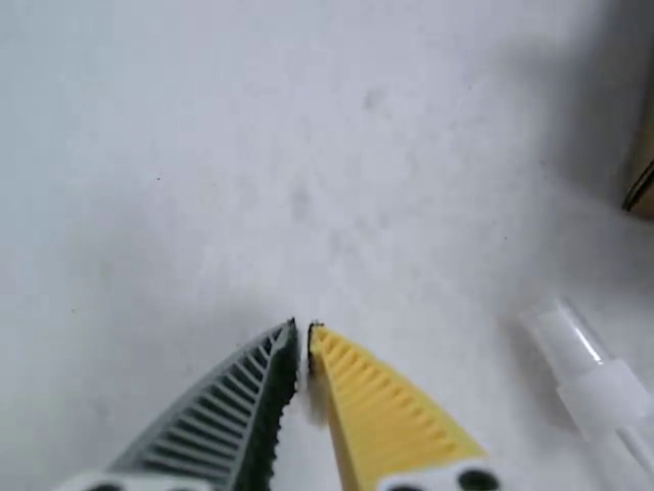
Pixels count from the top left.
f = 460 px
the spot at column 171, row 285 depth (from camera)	7.5 inches.
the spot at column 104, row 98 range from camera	9.6 inches.
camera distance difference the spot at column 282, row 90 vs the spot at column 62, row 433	2.3 inches.
